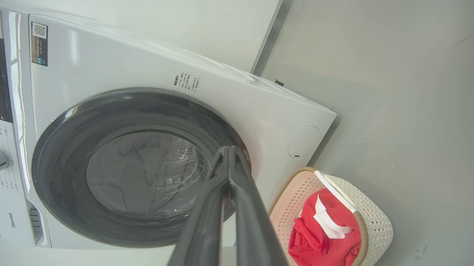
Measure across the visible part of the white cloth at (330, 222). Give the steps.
True span: about 8.6 cm
Endpoints: (315, 208), (344, 236)
Span in pixels = sqrt((344 - 315)^2 + (236 - 208)^2) = 40 px
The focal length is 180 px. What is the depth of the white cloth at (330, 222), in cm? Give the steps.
Distance from the camera = focal length * true span / span in pixels = 180 * 8.6 / 40 = 38.7 cm
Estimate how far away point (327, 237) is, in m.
0.437
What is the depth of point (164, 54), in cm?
35.1
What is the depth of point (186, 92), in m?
0.389
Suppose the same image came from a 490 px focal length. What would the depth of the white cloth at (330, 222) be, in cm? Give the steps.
Distance from the camera = focal length * true span / span in pixels = 490 * 8.6 / 40 = 105.3 cm
